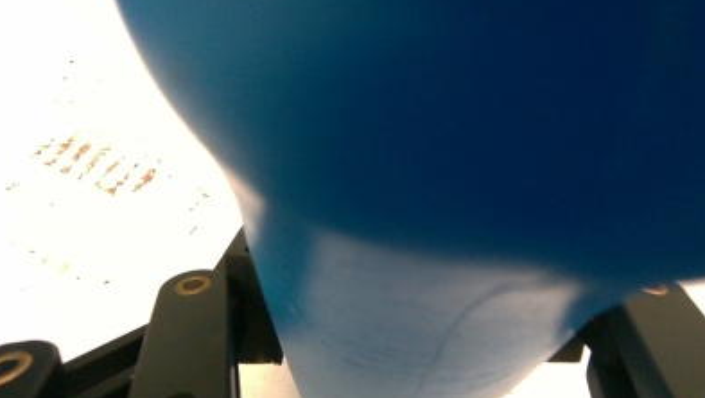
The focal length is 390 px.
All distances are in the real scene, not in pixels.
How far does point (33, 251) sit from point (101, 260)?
1.30 inches

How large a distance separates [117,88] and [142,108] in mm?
28

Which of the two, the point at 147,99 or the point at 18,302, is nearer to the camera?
the point at 18,302

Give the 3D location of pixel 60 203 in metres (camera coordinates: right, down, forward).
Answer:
(-0.147, 0.002, 0.196)

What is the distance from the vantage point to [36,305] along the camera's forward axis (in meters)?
0.166

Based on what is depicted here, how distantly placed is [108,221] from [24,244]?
0.037 metres

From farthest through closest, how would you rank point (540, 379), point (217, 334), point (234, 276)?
point (540, 379)
point (234, 276)
point (217, 334)

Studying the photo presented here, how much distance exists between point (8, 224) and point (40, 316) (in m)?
0.057

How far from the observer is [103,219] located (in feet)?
0.626

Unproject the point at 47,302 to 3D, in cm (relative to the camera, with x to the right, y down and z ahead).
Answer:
(-13.0, 4.4, 16.7)

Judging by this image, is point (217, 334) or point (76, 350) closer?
point (217, 334)

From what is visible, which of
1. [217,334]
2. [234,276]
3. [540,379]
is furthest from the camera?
[540,379]

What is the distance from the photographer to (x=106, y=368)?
0.221 feet

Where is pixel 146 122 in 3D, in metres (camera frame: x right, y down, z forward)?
(-0.121, -0.045, 0.228)

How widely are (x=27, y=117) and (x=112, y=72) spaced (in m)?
0.054

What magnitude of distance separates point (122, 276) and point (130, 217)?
0.031m

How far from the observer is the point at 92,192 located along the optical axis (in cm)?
20.0

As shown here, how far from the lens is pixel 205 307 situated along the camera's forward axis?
0.228ft

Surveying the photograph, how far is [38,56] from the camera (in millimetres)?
263

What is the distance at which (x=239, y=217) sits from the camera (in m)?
0.192

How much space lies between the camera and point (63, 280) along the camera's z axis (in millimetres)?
173

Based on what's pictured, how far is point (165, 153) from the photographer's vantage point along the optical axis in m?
0.215

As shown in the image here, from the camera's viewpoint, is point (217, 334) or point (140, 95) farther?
point (140, 95)
